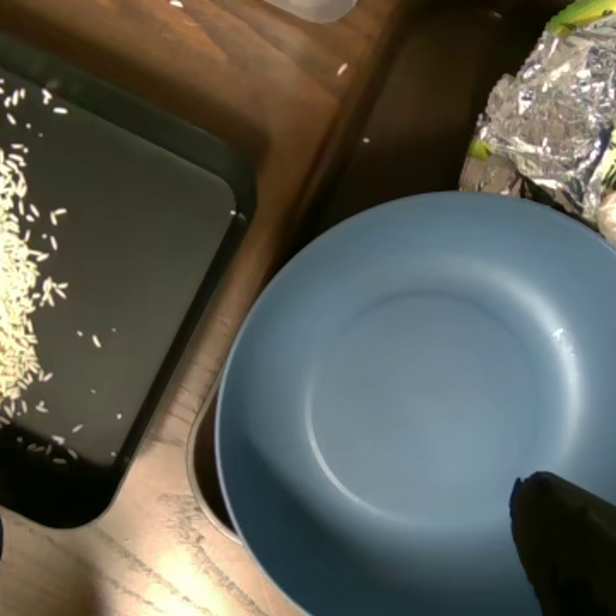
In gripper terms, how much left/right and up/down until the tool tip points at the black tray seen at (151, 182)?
You point straight at the black tray seen at (151, 182) after moving 5.0 centimeters left and 0.8 centimeters up.
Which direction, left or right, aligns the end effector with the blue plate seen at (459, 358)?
The side of the gripper that the blue plate seen at (459, 358) is on is the right.
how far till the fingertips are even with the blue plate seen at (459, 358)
Along the tool axis, the blue plate seen at (459, 358) sits beyond the tool tip by 16.7 centimeters.
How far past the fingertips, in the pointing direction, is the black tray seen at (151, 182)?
Looking down the gripper's axis, the fingertips are behind the black tray seen at (151, 182) by 20.2 centimeters.
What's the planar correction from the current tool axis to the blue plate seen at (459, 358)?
The in-plane displacement from the gripper axis to the blue plate seen at (459, 358) amounts to 10.3 centimeters right and 7.1 centimeters down.
